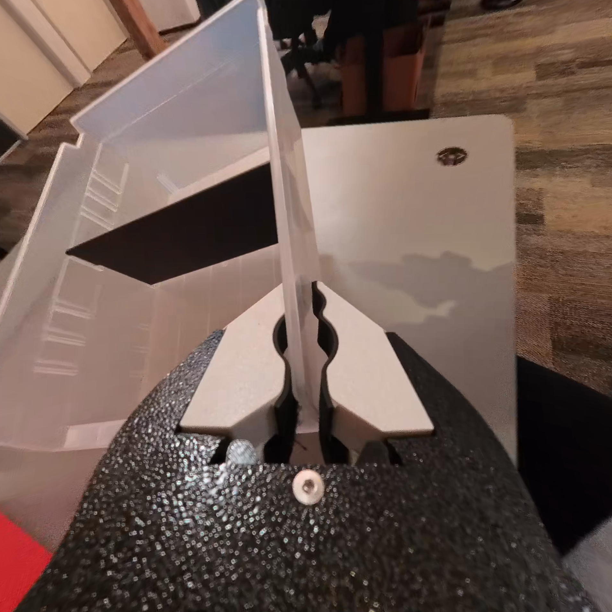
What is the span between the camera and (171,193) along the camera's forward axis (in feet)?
1.05

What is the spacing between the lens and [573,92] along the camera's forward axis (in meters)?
1.23

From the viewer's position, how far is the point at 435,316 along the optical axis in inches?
9.23

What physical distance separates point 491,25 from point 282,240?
8.563 feet

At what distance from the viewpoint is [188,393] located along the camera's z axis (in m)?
0.07

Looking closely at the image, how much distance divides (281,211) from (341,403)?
0.09m

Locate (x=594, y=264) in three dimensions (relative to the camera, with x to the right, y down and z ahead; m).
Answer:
(0.967, -0.139, 0.868)

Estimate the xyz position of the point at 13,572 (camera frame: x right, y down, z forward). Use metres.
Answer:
(-0.242, 0.221, 0.214)

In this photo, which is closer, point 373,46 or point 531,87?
point 373,46

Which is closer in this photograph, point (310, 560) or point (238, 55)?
point (310, 560)

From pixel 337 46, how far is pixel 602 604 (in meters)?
1.97

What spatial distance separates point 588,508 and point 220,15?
0.49 m

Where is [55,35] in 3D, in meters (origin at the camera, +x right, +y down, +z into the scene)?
(-2.726, -2.940, 2.838)

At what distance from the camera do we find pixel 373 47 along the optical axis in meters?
1.21

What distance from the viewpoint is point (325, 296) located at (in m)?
0.12

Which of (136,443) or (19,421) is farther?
(19,421)

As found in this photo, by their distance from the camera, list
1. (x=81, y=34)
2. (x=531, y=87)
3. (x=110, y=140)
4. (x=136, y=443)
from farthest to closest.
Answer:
1. (x=81, y=34)
2. (x=531, y=87)
3. (x=110, y=140)
4. (x=136, y=443)

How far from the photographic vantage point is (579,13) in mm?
1487

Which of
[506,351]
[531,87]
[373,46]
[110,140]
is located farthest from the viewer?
[531,87]

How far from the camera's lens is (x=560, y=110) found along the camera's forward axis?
3.937 feet

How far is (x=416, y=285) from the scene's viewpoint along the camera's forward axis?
25.2 centimetres

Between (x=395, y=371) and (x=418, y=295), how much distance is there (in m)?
0.19

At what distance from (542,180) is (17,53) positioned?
184.84 inches
